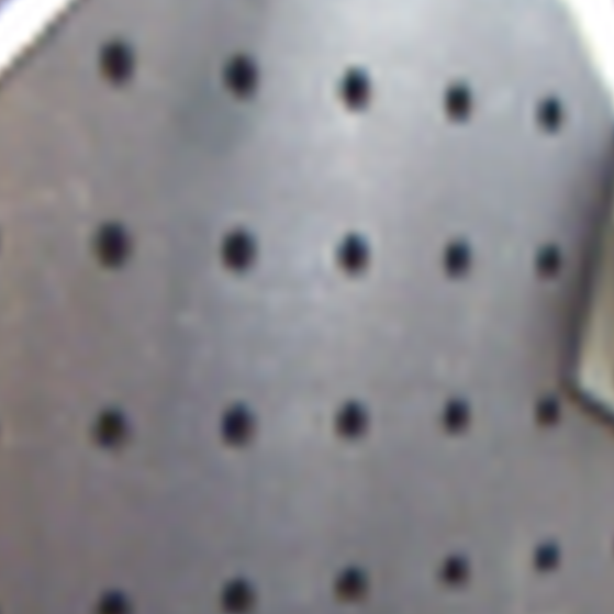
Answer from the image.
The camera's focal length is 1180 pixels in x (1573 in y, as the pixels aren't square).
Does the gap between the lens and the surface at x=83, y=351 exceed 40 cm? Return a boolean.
false

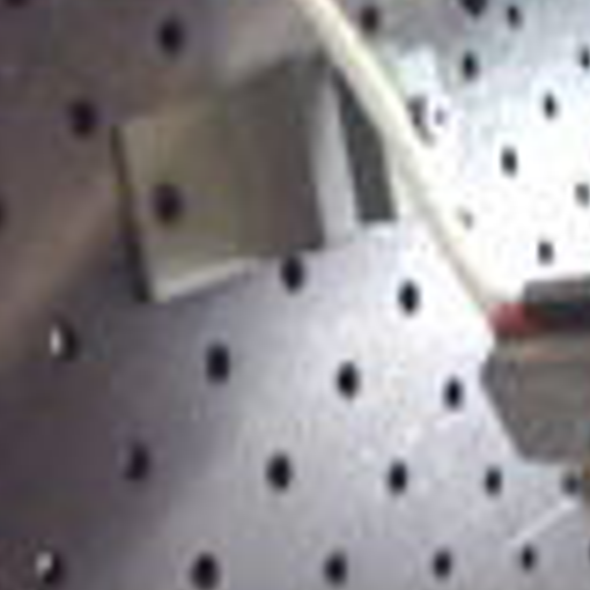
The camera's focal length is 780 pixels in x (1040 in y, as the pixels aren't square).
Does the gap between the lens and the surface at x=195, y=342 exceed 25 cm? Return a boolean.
false

